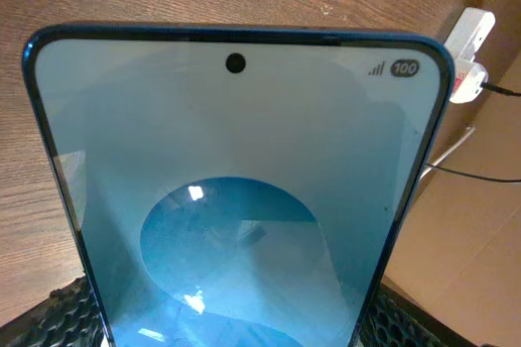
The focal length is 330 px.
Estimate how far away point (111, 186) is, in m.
0.066
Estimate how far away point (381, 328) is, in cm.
8.1
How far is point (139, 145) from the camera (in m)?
0.061
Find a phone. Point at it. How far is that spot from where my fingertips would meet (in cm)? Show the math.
Where the fingertips would meet: at (236, 298), depth ≈ 9.5 cm
Phone: at (239, 136), depth ≈ 6.0 cm
Ahead = object depth - fingertip depth = 6.0 - 9.5 = -3.5 cm
Right of the fingertips ≈ 0.1 cm
Down from the fingertips ≈ -4.2 cm
Distance = sqrt(ahead^2 + right^2 + down^2) = sqrt((-3.5)^2 + 0.1^2 + (-4.2)^2) = 5.5 cm
